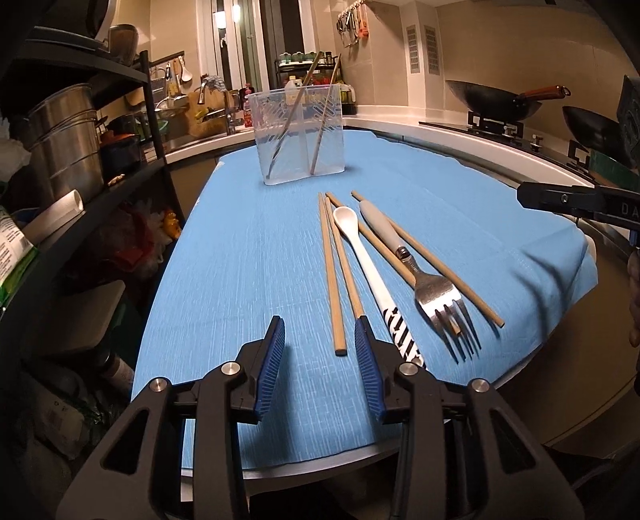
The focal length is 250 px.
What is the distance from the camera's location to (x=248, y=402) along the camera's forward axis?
0.209 feet

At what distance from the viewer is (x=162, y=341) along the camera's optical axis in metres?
0.138

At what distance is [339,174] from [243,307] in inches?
12.03

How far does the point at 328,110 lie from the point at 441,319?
35.8 cm

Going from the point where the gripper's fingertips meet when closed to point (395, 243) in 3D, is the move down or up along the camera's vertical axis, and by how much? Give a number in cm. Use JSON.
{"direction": "up", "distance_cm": 4.8}

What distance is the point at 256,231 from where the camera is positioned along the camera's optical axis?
252mm

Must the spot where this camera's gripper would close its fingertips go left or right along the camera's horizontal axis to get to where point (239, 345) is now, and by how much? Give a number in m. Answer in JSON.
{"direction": "left", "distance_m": 0.049}

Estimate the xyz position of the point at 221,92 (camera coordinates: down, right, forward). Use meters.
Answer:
(-0.914, -0.537, 1.027)

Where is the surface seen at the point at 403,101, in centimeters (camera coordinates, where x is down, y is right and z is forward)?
(-87.6, 45.3, 109.5)

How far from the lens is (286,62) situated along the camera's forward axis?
1084mm

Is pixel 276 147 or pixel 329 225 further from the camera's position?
pixel 276 147

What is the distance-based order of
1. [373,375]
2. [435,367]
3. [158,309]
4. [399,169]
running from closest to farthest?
[373,375] → [435,367] → [158,309] → [399,169]

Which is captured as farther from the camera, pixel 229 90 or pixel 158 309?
pixel 229 90

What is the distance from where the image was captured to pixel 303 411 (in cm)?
10.3

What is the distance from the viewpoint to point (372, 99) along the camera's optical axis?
1.077 metres

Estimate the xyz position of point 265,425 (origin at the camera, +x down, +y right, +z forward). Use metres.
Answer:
(0.079, -0.027, 0.097)

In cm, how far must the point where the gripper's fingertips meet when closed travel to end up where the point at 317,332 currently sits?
1.3

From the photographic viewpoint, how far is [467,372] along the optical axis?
0.110 meters

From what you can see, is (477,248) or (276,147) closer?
(477,248)

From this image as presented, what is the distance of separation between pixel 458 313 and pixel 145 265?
838 millimetres

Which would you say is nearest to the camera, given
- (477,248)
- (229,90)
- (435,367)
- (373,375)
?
(373,375)

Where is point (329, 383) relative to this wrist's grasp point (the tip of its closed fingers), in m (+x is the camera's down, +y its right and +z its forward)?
(0.027, 0.005, -0.017)

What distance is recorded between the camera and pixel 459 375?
0.109 meters

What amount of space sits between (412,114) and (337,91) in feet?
3.474

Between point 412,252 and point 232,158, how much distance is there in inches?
25.10

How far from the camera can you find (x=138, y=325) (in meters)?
0.501

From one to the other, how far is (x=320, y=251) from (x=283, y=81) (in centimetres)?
147.5
